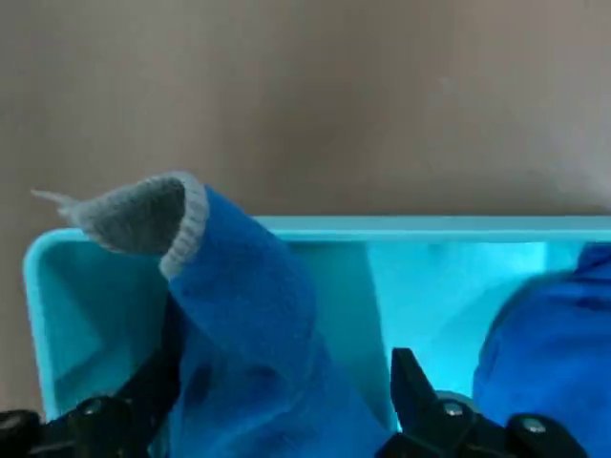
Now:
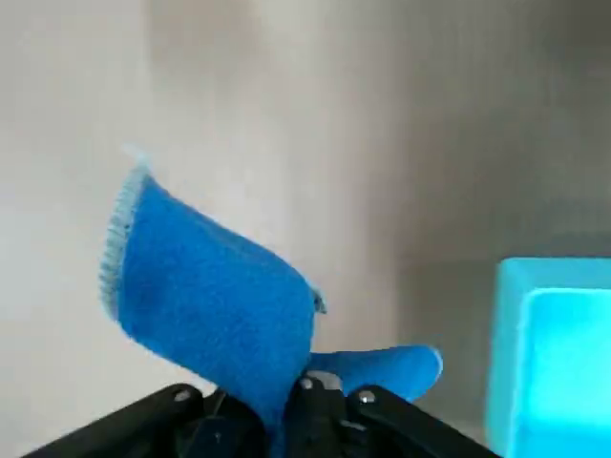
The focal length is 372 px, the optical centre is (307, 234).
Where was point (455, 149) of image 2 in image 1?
[47, 15]
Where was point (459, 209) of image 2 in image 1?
[72, 134]
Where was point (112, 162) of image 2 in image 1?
out of view
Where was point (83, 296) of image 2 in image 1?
out of view
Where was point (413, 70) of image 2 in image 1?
out of view
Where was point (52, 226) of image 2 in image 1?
out of view
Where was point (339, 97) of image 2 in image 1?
out of view
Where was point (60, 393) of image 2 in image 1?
out of view
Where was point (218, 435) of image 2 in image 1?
on the gripper
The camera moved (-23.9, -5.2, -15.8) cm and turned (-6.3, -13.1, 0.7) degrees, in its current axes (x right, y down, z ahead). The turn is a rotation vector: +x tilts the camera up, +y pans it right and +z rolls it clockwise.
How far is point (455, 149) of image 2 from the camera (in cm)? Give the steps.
Same point in image 1: (47, 15)
Lens distortion: small
Corrected for the turn = (47, 15) rotated by (6.3, 13.1, -0.7) degrees = (143, -9)
Shift in x = 143 - 455 = -312 px
Pixels from centre = 143 - 307 = -164 px
Depth = (focal length * move right - pixels from centre * move ahead) / shift = (372 * (-23.9) - (-164) * (-15.8)) / (-312) = (-8890.8 - 2591.2) / (-312) = -11482 / (-312) = 36.8 cm
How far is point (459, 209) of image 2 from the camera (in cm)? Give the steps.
Same point in image 1: (72, 134)
Lens distortion: small
Corrected for the turn = (72, 134) rotated by (6.3, 13.1, -0.7) degrees = (171, 104)
Shift in x = 171 - 459 = -288 px
Pixels from centre = 171 - 307 = -136 px
Depth = (focal length * move right - pixels from centre * move ahead) / shift = (372 * (-23.9) - (-136) * (-15.8)) / (-288) = (-8890.8 - 2148.8) / (-288) = -11039.6 / (-288) = 38.3 cm
